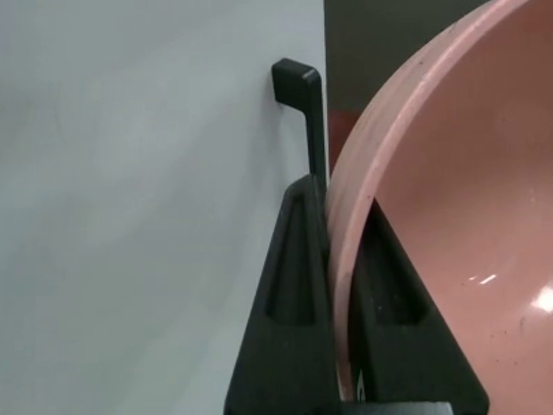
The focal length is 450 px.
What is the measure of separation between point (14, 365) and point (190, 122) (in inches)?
4.20

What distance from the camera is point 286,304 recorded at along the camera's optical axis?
0.08 m

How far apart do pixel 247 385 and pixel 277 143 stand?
0.548 ft

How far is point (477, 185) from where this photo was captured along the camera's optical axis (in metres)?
0.15

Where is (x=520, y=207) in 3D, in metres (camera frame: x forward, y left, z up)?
(0.155, -0.086, 0.000)

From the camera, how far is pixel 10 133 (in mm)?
130

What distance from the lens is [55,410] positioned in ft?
0.58

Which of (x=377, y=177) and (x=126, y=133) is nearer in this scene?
(x=377, y=177)

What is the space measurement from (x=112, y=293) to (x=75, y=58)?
0.09 meters

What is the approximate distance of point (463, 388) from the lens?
0.06 m

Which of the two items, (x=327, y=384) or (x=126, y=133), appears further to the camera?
(x=126, y=133)

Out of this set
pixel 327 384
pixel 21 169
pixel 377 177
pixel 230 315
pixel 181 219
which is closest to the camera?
pixel 327 384

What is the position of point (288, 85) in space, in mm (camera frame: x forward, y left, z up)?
(219, -5, 59)

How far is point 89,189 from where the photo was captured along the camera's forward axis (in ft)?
0.51

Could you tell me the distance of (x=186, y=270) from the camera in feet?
0.68

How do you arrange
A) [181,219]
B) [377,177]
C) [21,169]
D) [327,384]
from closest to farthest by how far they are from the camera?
[327,384] → [377,177] → [21,169] → [181,219]

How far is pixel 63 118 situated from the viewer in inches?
5.51

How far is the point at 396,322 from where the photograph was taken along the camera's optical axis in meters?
0.08

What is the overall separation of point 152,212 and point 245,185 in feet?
0.17

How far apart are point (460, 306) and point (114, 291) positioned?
13.1 cm

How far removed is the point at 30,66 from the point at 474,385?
5.23 inches

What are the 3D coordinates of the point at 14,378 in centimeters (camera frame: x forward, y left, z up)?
(15.9, 9.2, -6.0)

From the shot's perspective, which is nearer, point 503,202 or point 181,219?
point 503,202
